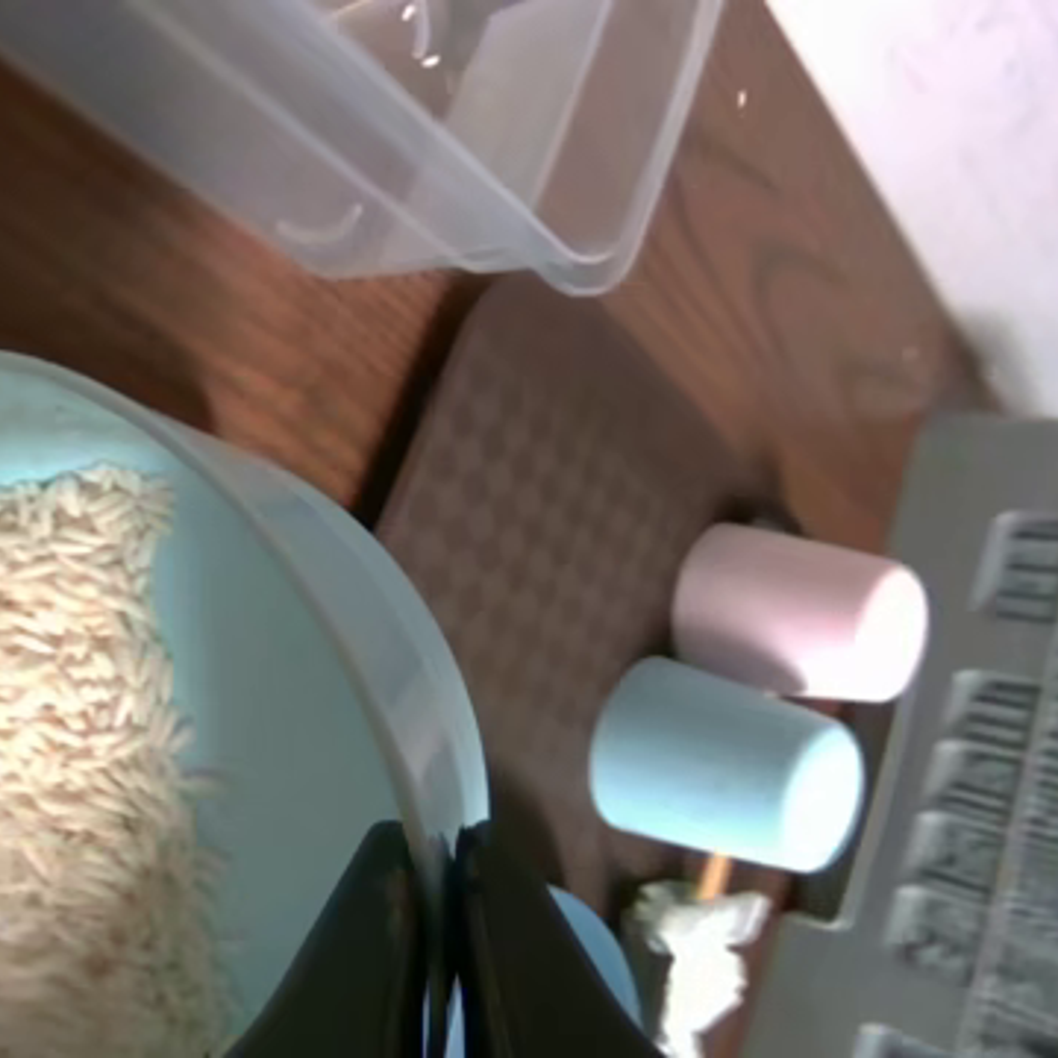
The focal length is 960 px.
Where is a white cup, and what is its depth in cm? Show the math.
Pixel: (721, 765)
Edge pixels: (596, 728), (856, 814)
Span in pixels = sqrt((856 - 596)^2 + (814 - 728)^2) = 274 px
Actual span: about 10.2 cm
Distance from the camera = focal length * actual span / span in pixels = 960 * 10.2 / 274 = 35.7 cm
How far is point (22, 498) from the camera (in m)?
0.14
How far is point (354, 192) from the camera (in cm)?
21.5
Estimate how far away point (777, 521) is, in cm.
47.3
